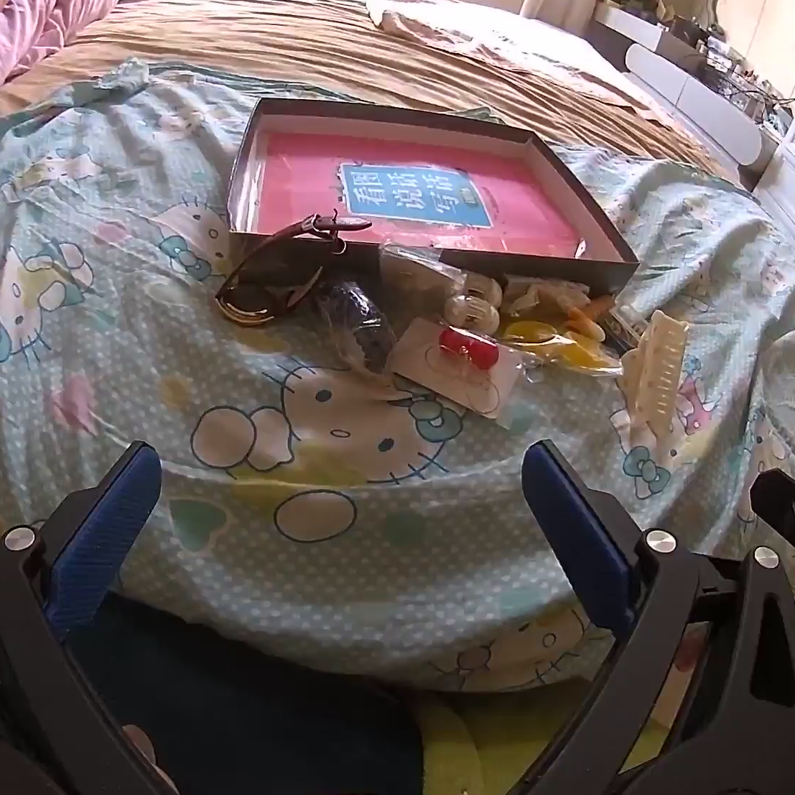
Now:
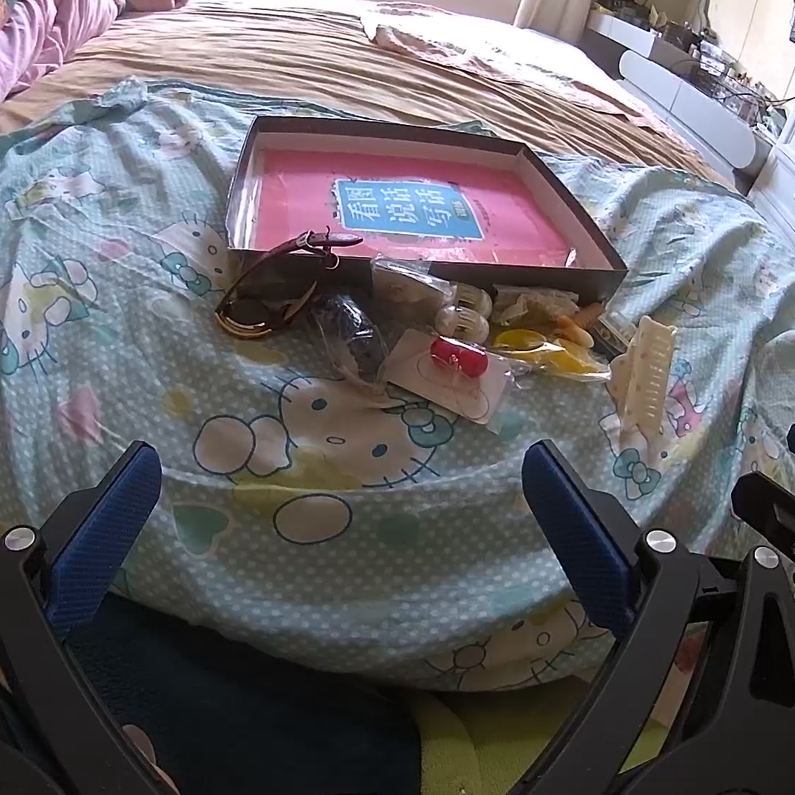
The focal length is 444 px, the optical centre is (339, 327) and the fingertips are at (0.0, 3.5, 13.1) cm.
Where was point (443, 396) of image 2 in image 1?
[452, 388]
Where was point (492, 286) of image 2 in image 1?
[502, 276]
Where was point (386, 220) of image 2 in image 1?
[393, 206]
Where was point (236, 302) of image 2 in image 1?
[237, 288]
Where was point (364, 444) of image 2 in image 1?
[370, 438]
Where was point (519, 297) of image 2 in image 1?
[530, 288]
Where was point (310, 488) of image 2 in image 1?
[313, 484]
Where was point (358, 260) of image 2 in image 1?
[365, 245]
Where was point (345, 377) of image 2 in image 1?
[350, 367]
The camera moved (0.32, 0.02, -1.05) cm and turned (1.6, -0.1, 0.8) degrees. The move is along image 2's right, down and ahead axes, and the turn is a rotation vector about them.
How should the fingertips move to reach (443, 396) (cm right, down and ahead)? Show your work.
Match in image 1: (452, 388)
Lens distortion: small
Without the rotation = (452, 388) rotated by (-1.6, 0.1, -0.8) degrees = (454, 399)
Parallax in x = 454 - 443 = 11 px
Pixels from centre = 454 - 339 = 115 px
Depth = (focal length × move right - pixels from centre × move ahead) / parallax = (444 × 0.32 - 115 × (-1.05)) / 11 = (142.08 - (-120.75)) / 11 = 262.83 / 11 = 23.9 cm
Right of the camera ≈ 5.8 cm
Down from the camera ≈ 3.8 cm
From the fingertips = (right, down, depth) - fingertips = (5.8, 3.8, 23.9) - (0.0, 3.5, 13.1) = (5.8, 0.3, 10.8) cm
Between the fingers? no
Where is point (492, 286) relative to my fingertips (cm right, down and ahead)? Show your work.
Match in image 1: (502, 276)
Lens distortion: too large to triangulate
Estimated depth ≈ 28.8 cm
Right of the camera ≈ 10.4 cm
Down from the camera ≈ -2.7 cm
From the fingertips = (right, down, depth) - fingertips = (10.4, -2.7, 28.8) - (0.0, 3.5, 13.1) = (10.4, -6.2, 15.7) cm
Between the fingers? no
